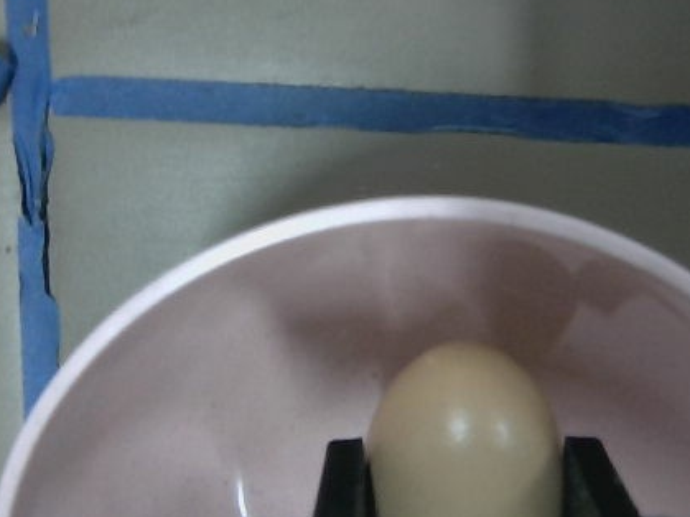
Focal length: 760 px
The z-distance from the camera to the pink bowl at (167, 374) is 0.18 metres.
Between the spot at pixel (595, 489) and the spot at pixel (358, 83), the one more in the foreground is the spot at pixel (595, 489).
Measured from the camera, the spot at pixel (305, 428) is 0.20 metres away.
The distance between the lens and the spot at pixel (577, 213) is 0.19 metres.
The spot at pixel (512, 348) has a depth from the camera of 0.19 metres.
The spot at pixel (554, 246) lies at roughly 0.17 metres from the camera.
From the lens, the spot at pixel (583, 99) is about 0.18 metres away.
